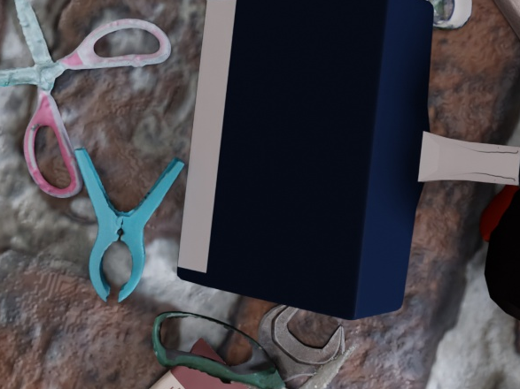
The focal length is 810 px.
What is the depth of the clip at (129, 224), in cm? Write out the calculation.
Edges: (178, 158), (101, 298)
Physical size ~ 12.3 cm
Apparent size = sqrt((178 - 101)**2 + (298 - 158)**2) = 160 px
Depth = focal length * physical size / apparent size = 810 * 12.3 / 160 = 62.3 cm
